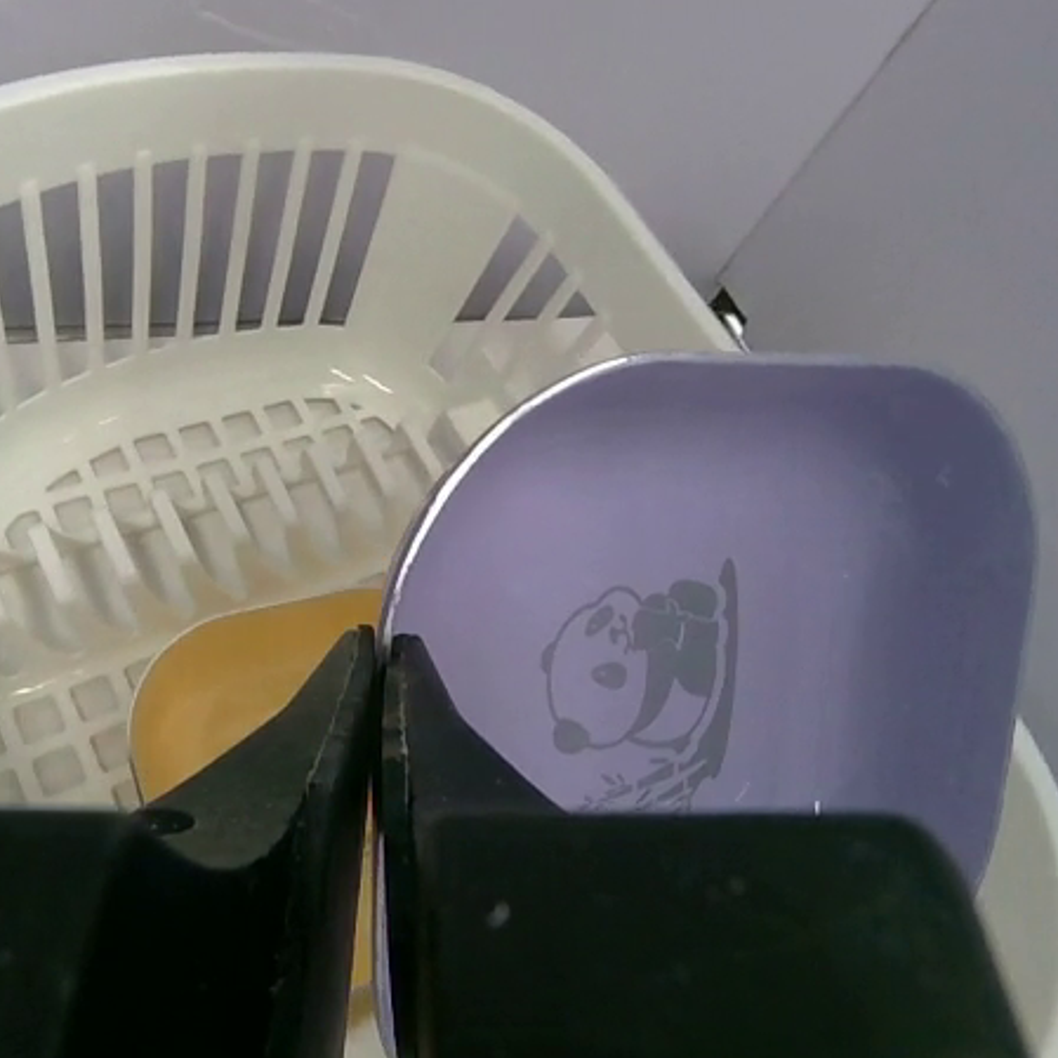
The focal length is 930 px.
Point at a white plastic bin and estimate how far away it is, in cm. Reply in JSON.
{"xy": [140, 114], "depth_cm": 31.5}
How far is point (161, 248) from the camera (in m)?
0.374
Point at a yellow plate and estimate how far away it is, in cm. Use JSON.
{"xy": [234, 691], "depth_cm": 33.3}
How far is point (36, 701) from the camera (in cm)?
35.1
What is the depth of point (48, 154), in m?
0.304
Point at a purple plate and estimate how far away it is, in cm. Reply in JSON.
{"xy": [726, 656], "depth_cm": 18.1}
